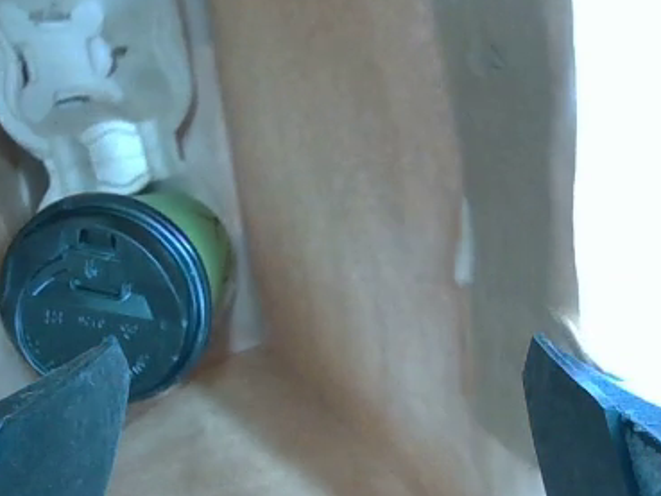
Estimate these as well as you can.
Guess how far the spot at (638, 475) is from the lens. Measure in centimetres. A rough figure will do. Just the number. 9
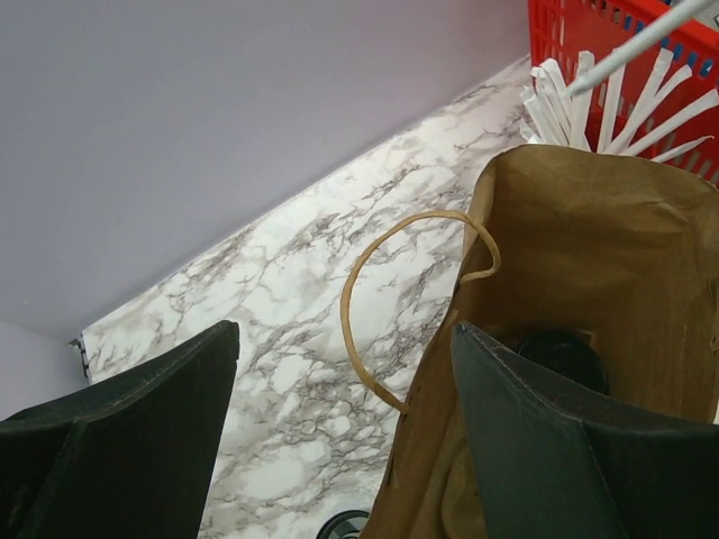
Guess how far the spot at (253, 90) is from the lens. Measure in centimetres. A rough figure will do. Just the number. 55
